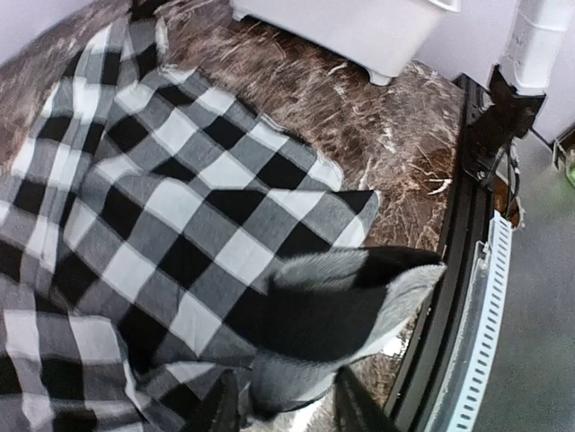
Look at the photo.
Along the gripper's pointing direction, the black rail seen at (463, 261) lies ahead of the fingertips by 21.4 centimetres.
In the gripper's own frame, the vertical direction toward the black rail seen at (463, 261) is down.
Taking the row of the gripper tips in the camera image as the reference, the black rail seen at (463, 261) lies above it.
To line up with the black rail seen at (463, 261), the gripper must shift right.
